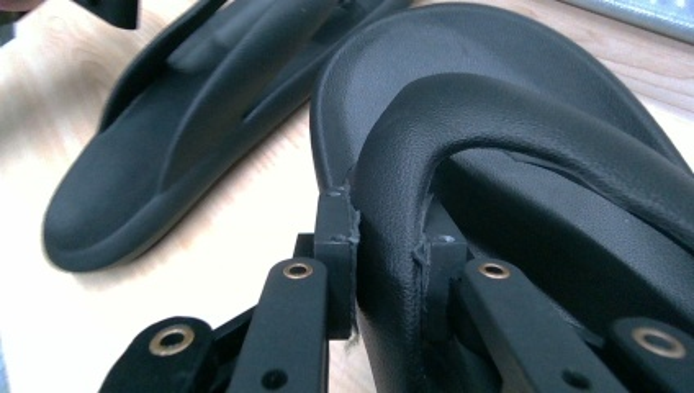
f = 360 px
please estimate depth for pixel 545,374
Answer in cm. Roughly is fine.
About 5 centimeters.
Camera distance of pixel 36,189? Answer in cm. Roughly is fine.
About 26 centimeters.
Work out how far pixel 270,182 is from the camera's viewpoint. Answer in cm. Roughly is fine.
About 20 centimeters.
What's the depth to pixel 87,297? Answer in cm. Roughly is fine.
About 20 centimeters.
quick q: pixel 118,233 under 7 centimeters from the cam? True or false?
False.
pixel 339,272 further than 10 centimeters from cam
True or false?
False.
